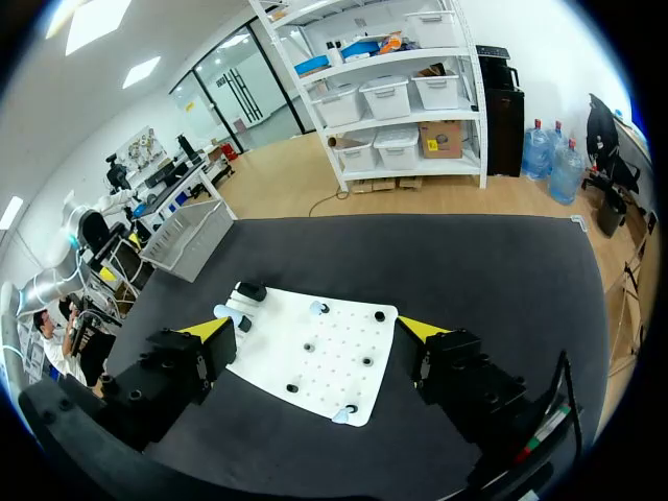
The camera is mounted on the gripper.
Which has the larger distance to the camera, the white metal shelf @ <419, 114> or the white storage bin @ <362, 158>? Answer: the white storage bin
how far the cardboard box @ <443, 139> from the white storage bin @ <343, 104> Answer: 739 millimeters
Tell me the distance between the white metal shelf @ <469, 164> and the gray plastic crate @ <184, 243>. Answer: 1771 millimeters
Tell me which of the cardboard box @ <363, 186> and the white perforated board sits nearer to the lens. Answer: the white perforated board
